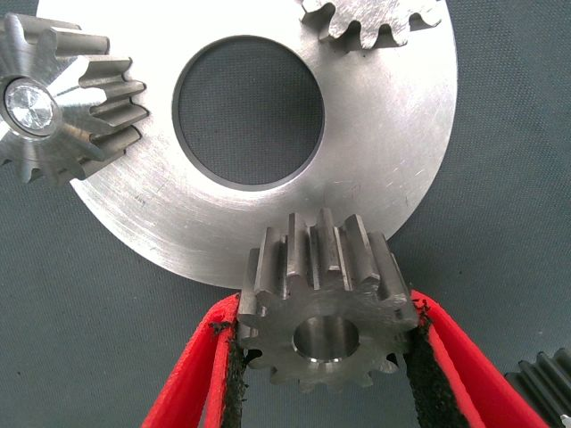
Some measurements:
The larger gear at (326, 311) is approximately 3.8 centimeters in width.
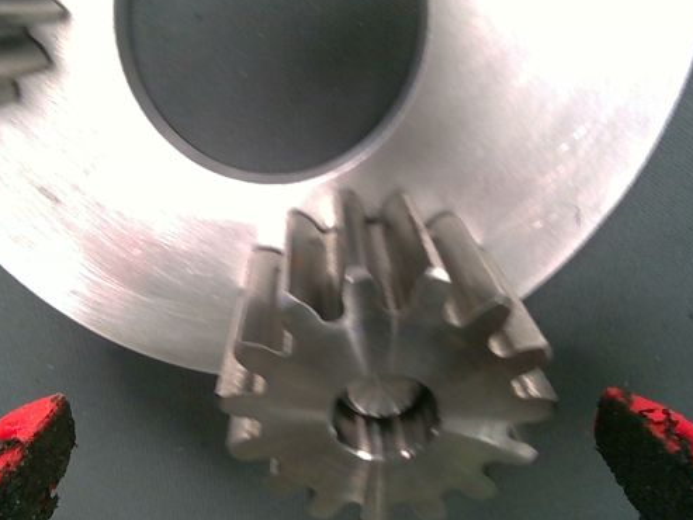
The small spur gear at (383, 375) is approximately 5.0 centimeters in width.
